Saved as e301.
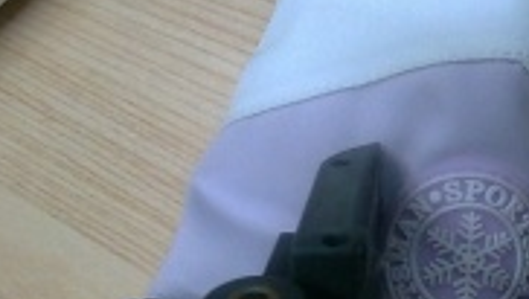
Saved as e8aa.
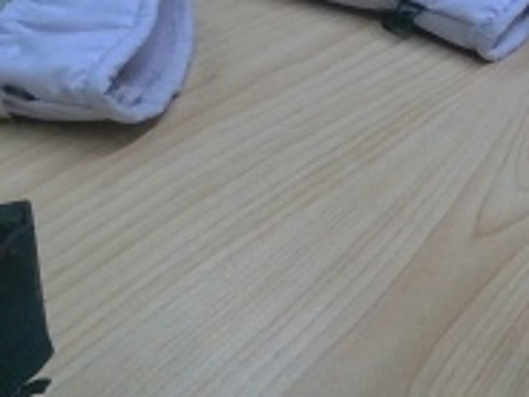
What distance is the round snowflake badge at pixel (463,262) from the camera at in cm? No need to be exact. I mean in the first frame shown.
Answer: 8
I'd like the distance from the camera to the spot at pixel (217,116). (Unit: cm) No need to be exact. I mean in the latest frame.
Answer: 24
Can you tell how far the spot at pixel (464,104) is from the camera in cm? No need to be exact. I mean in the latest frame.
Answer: 25
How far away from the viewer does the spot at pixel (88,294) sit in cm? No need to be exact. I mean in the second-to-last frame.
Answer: 14
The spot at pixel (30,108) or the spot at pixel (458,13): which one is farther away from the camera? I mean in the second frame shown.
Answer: spot at pixel (458,13)
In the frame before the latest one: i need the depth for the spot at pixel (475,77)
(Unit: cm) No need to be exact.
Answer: 10
